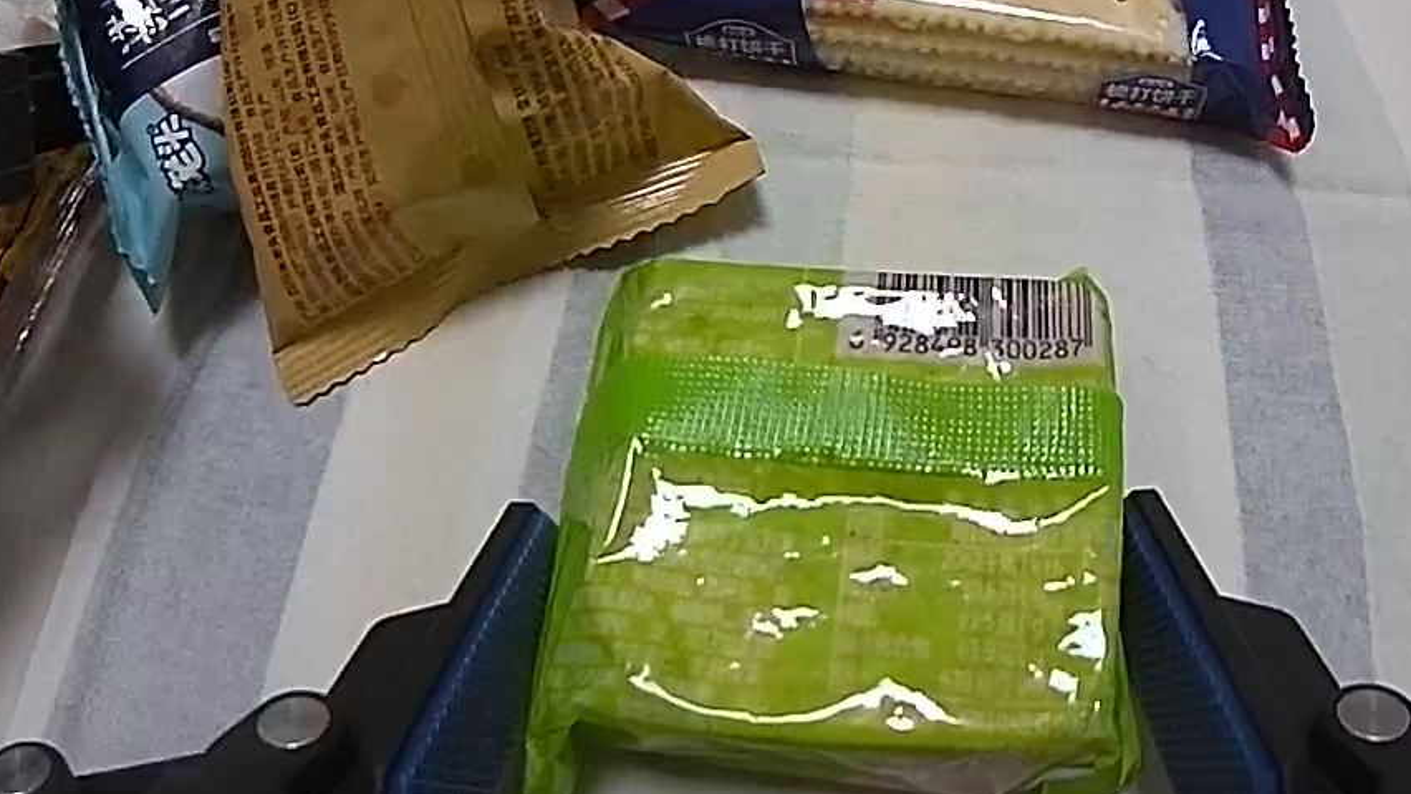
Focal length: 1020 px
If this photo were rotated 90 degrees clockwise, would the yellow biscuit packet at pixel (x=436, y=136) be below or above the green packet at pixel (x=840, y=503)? above
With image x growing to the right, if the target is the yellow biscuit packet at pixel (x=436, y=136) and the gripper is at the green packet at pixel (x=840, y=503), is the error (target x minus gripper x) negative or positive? negative
